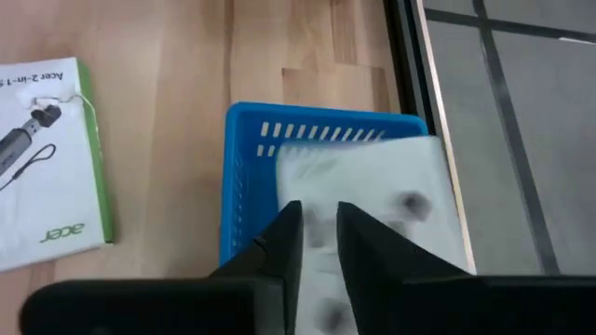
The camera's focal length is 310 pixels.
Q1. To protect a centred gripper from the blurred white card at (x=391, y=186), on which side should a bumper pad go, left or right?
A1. right

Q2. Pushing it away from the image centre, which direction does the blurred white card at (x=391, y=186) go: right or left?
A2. right

